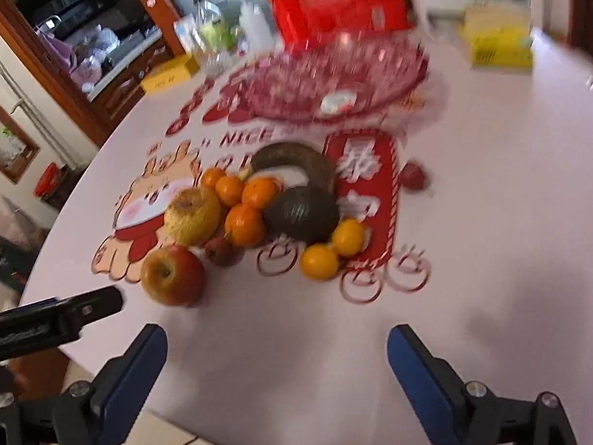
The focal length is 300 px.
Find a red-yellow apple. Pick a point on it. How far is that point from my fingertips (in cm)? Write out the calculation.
Where the fingertips would meet: at (279, 325), depth ≈ 12.9 cm
Red-yellow apple: at (173, 275), depth ≈ 28.3 cm
Forward = object depth - fingertip depth = 28.3 - 12.9 = 15.4 cm
Right of the fingertips ≈ -10.5 cm
Down from the fingertips ≈ -0.6 cm
Distance = √(forward² + right² + down²) = √(15.4² + (-10.5)² + (-0.6)²) = 18.6 cm
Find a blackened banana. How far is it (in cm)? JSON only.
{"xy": [300, 160], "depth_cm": 35.2}
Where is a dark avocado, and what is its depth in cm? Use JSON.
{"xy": [302, 214], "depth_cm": 27.6}
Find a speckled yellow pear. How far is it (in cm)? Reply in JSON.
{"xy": [192, 216], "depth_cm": 31.7}
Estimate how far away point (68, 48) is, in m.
0.979
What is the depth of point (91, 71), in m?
1.192
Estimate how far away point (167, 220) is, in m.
0.330
